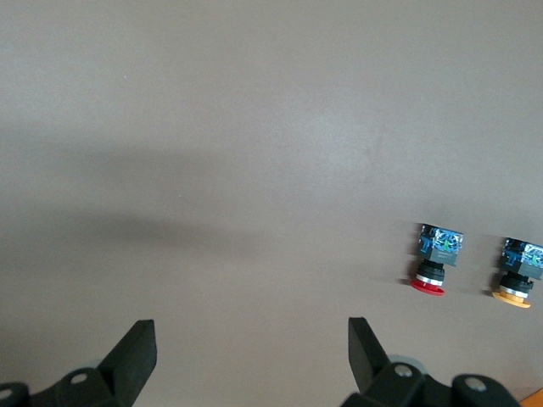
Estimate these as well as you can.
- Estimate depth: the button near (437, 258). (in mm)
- Approximately 370 millimetres
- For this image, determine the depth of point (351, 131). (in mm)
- Approximately 359 millimetres
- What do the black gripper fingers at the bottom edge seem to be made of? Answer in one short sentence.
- They seem to be made of black plastic or coated metal.
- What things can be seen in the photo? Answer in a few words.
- Two push-button-like parts, black gripper fingers, pale surface
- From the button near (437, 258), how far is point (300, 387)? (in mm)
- Approximately 227 millimetres
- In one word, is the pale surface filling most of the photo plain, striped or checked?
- Plain
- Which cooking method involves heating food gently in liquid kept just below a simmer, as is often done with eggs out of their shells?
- Poaching
